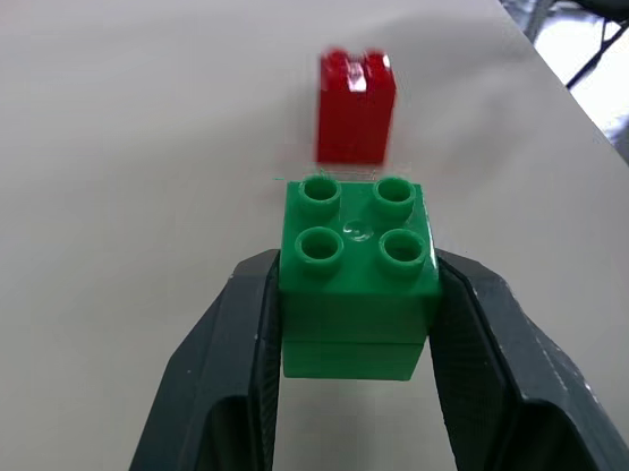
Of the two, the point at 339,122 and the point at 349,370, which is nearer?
the point at 349,370

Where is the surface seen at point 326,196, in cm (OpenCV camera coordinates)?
(0.3, -0.9, 10.0)

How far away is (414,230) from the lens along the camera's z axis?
9.4 cm

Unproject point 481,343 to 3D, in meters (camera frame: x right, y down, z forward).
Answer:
(0.025, 0.017, 0.068)

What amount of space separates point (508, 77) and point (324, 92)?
146 mm

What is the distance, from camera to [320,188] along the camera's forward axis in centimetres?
9.9

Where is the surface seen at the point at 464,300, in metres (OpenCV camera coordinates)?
(0.025, 0.011, 0.075)

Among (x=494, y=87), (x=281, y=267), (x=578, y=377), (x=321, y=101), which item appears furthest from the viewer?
(x=494, y=87)

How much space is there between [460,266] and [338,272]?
0.91 inches

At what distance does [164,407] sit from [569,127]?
23.8 cm

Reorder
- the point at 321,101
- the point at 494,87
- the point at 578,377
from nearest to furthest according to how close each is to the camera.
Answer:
the point at 578,377 → the point at 321,101 → the point at 494,87

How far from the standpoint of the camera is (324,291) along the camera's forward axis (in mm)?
84

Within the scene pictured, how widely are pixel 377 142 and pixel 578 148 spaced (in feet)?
0.33

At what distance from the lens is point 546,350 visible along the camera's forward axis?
65 mm

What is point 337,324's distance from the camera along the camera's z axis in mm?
90

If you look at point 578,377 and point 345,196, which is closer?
point 578,377

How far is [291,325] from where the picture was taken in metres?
0.09

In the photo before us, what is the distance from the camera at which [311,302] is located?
85 mm

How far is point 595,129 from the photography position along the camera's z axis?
225 millimetres

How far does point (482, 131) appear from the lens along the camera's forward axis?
0.22 meters

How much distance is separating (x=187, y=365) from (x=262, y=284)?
0.02m

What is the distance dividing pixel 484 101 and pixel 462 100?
12 mm

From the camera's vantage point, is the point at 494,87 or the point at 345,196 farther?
the point at 494,87
